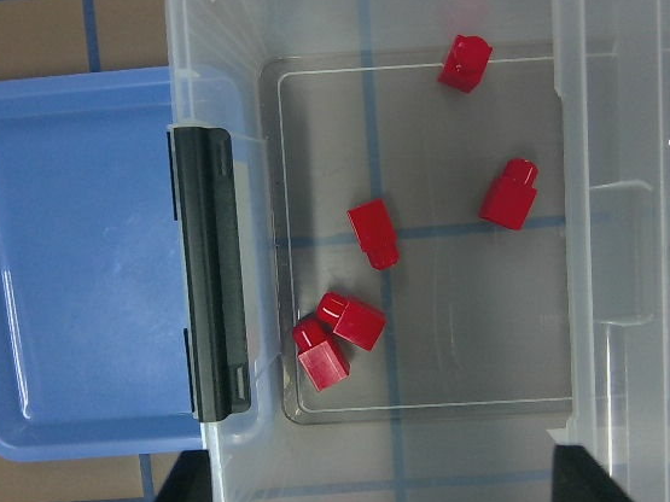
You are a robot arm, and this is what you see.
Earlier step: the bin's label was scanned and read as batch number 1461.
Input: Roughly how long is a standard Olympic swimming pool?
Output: An Olympic swimming pool is 50 metres long.
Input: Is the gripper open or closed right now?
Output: The gripper looks open, with its two dark fingertips wide apart at the bottom edge.
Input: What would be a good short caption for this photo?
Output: Red pieces in a clear plastic bin
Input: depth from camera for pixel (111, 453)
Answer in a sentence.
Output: Its depth is about 20.0 in.
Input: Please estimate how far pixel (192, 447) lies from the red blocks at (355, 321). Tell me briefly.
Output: Just about 7.5 in.
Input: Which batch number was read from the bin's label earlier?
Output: 1461
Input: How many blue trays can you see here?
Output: One
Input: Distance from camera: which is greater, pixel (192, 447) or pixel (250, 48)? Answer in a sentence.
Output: The farther one is pixel (192, 447).
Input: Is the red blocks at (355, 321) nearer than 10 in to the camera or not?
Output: No.
